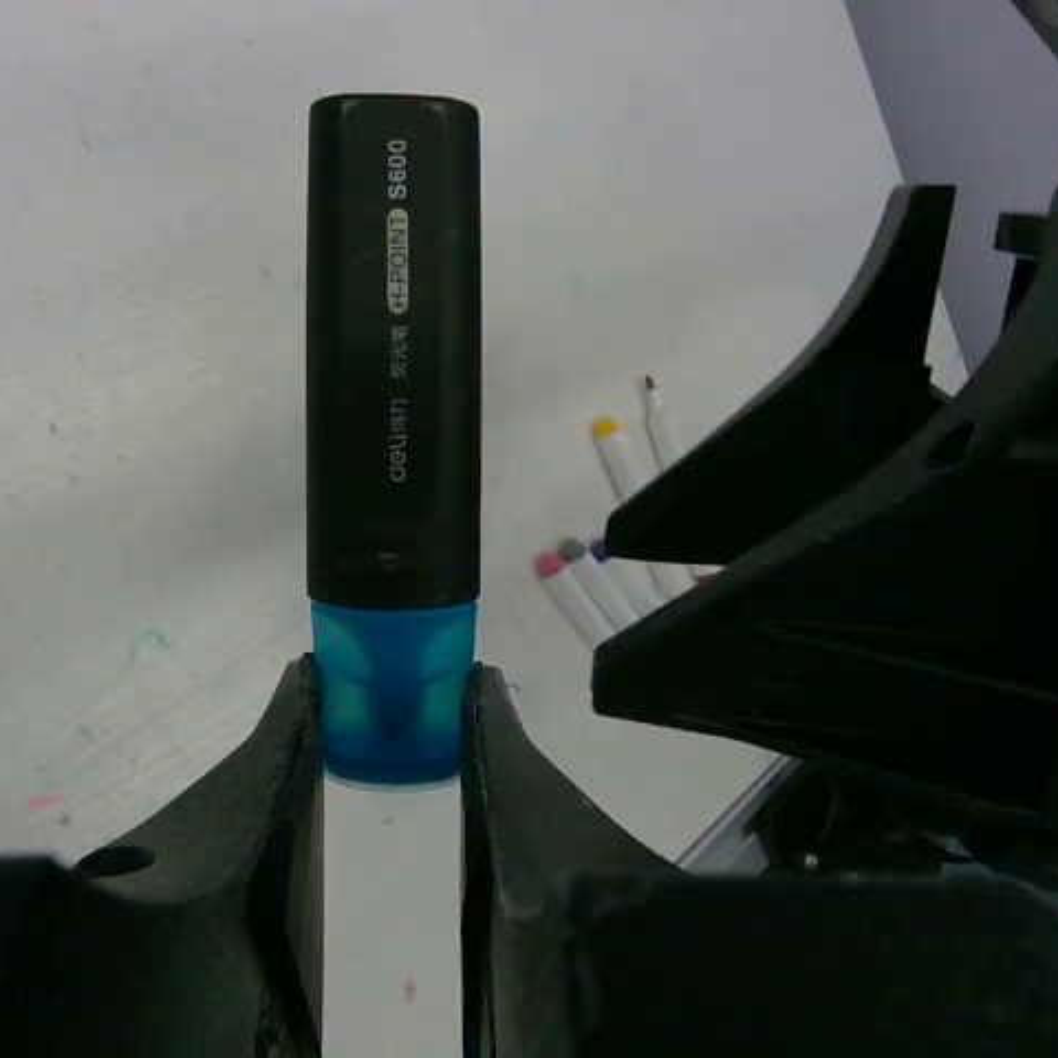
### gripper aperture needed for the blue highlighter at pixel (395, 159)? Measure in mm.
Approximately 25 millimeters

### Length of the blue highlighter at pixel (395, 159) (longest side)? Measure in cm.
Approximately 10.2 centimeters

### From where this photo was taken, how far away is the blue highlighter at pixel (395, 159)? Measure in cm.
Approximately 11.7 centimeters

